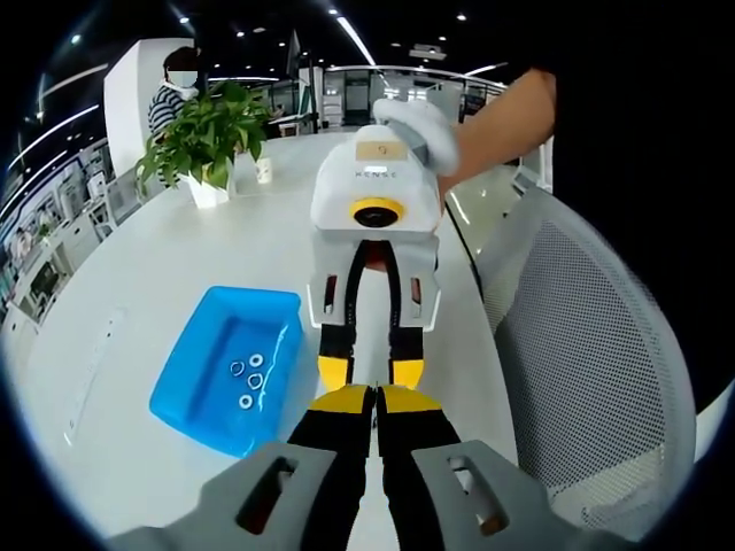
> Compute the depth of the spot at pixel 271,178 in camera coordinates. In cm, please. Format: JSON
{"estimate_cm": 67.4}
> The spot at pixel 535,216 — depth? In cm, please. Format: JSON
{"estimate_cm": 26.3}
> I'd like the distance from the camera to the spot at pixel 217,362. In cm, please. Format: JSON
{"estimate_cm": 22.1}
